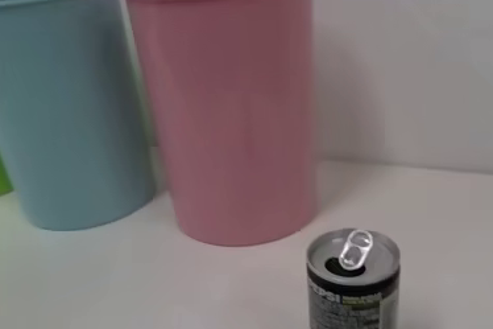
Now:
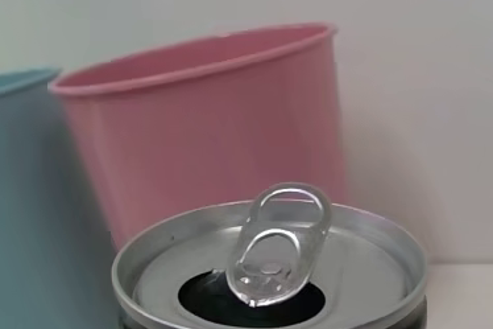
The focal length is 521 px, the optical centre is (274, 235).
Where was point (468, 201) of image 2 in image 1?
[406, 116]
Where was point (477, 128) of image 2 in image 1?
[416, 60]
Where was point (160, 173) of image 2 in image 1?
[188, 56]
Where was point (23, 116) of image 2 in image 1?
[91, 12]
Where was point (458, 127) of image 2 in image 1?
[402, 58]
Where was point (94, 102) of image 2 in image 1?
[151, 5]
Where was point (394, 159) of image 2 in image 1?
[355, 78]
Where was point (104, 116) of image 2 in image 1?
[157, 15]
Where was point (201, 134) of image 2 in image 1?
[216, 33]
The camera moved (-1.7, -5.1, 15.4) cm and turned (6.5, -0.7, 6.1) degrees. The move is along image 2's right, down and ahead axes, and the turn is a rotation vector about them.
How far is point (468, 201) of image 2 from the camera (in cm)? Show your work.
Match in image 1: (406, 116)
Lens distortion: small
Corrected for the turn = (406, 116) rotated by (-6.5, 0.7, -6.1) degrees = (400, 163)
Disparity in x = 400 − 468 = -68 px
Pixels from centre = 400 − 274 = 126 px
Depth = (focal length × move right − pixels from centre × move ahead) ÷ disparity = (521 × (-1.7) − 126 × 15.4) ÷ (-68) = (-885.7 − 1940.4) ÷ (-68) = -2826.1 ÷ (-68) = 41.6 cm
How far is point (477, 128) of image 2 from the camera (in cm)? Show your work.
Match in image 1: (416, 60)
Lens distortion: small
Corrected for the turn = (416, 60) rotated by (-6.5, 0.7, -6.1) degrees = (402, 109)
Disparity in x = 402 − 477 = -75 px
Pixels from centre = 402 − 274 = 128 px
Depth = (focal length × move right − pixels from centre × move ahead) ÷ disparity = (521 × (-1.7) − 128 × 15.4) ÷ (-75) = (-885.7 − 1971.2) ÷ (-75) = -2856.9 ÷ (-75) = 38.1 cm
